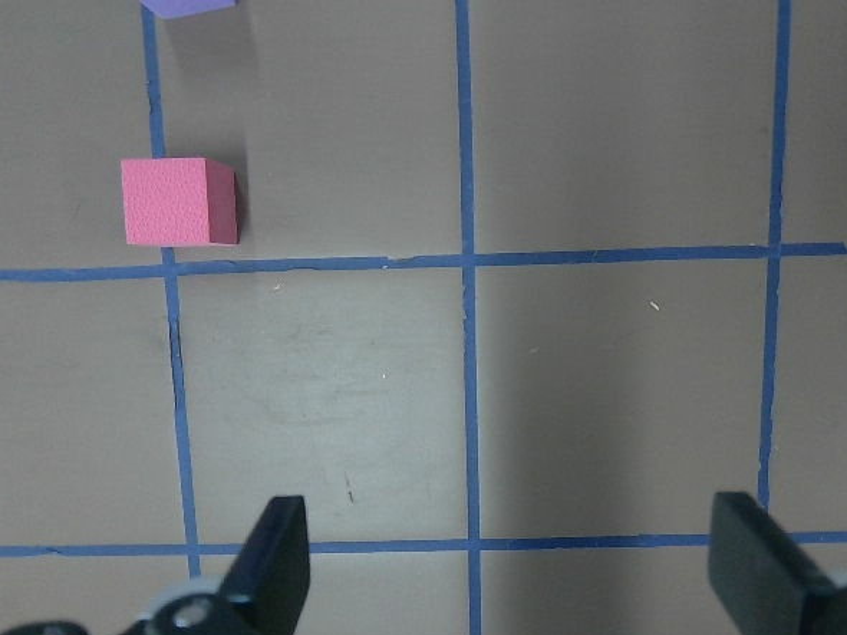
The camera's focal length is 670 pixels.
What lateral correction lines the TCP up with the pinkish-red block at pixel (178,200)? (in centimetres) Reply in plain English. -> Probably 21.5 cm left.
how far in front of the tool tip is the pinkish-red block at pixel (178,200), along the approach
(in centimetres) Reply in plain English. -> Around 32.6 cm to go.
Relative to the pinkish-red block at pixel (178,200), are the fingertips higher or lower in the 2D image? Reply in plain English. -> In the 2D image, the fingertips appear lower than the pinkish-red block at pixel (178,200).
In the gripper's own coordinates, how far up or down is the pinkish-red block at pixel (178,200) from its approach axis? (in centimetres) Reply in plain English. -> A correction of 7.2 cm up.
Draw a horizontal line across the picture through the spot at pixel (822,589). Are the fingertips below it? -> No.
